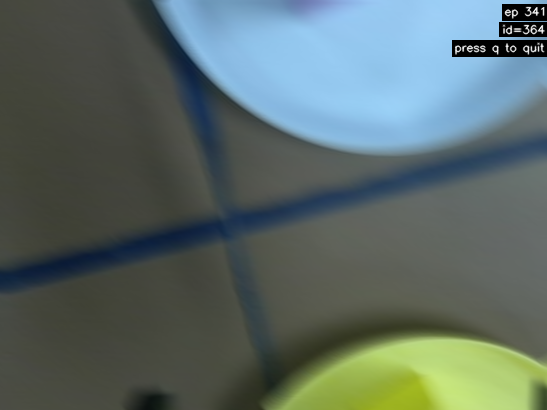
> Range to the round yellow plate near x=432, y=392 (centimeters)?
roughly 28.3 cm
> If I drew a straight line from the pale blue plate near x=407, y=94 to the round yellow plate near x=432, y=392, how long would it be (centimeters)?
roughly 14.1 cm
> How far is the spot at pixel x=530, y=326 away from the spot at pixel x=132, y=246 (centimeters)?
roughly 18.9 cm
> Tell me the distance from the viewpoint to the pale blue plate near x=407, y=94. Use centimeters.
roughly 25.3 cm
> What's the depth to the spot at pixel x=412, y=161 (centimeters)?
roughly 26.3 cm
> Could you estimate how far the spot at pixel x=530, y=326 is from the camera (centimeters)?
roughly 27.8 cm
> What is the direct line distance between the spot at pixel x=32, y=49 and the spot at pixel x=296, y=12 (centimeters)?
roughly 11.2 cm
